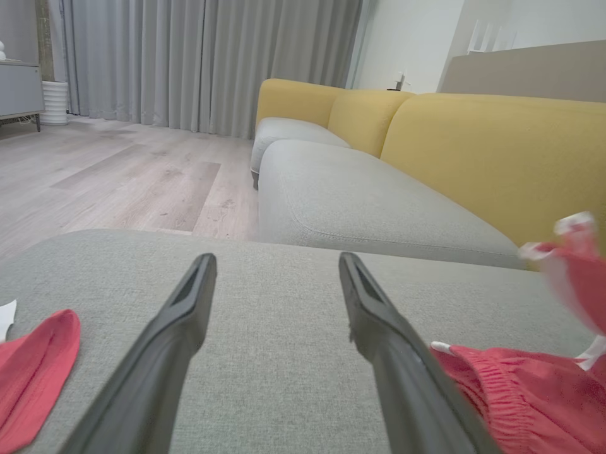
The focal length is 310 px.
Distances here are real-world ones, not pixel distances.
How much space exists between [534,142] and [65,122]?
3.413 m

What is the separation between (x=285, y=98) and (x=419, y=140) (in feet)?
6.037

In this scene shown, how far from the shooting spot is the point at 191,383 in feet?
0.658

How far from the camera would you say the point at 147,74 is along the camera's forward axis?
10.599ft

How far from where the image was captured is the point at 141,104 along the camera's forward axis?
10.917 ft

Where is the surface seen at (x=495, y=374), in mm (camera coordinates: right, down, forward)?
(119, 91, 192)

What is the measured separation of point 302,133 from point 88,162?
1327 millimetres

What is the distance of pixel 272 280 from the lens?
1.102 ft

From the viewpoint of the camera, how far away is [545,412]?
17.7 centimetres

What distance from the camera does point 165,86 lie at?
3308 millimetres

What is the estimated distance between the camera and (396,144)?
153.6 centimetres

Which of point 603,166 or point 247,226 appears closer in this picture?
point 603,166

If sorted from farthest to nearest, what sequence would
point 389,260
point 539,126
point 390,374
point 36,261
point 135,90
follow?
point 135,90, point 539,126, point 389,260, point 36,261, point 390,374

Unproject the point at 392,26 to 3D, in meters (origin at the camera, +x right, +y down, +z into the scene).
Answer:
(0.708, -1.603, 2.541)

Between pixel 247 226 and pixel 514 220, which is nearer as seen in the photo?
pixel 514 220

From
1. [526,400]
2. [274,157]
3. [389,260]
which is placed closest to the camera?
[526,400]

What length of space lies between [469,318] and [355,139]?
1857mm

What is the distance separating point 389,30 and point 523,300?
2789mm

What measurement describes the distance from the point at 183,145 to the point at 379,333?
2930 mm

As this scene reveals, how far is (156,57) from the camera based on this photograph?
10.449ft

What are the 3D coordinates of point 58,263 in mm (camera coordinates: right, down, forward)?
(-266, 40, 308)

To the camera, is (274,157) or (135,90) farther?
(135,90)

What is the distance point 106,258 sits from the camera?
330 mm
